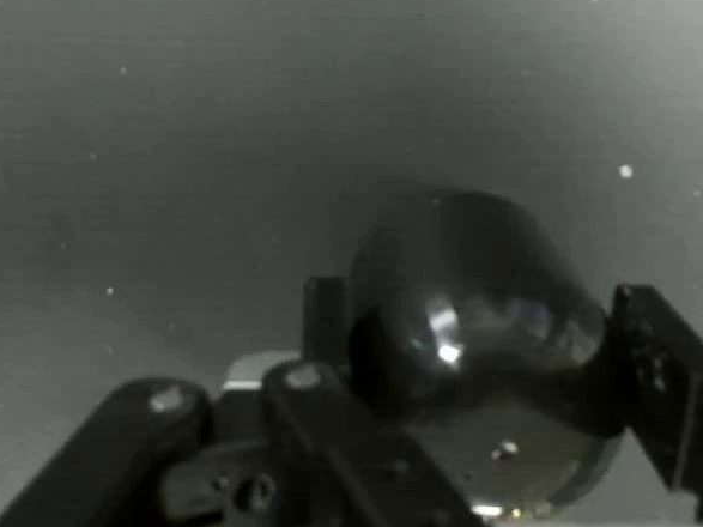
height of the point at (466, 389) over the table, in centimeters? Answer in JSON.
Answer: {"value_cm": 5.2}
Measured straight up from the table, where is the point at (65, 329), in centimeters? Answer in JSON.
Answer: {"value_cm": 0.0}
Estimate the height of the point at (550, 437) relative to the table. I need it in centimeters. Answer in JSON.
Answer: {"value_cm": 5.2}
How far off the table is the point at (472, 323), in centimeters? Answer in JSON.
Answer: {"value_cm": 4.6}
